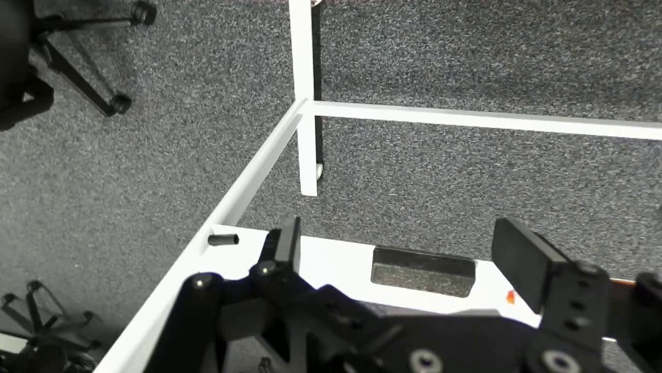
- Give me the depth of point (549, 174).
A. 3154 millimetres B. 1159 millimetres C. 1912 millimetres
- B. 1159 millimetres
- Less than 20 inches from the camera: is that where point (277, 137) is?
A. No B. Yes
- A. No
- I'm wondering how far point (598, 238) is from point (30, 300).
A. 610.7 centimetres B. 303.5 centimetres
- B. 303.5 centimetres
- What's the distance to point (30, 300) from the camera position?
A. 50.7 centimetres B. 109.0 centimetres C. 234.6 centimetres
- C. 234.6 centimetres
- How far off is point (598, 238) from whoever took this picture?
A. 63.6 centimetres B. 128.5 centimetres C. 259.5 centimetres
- B. 128.5 centimetres
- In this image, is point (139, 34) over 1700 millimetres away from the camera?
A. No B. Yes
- A. No
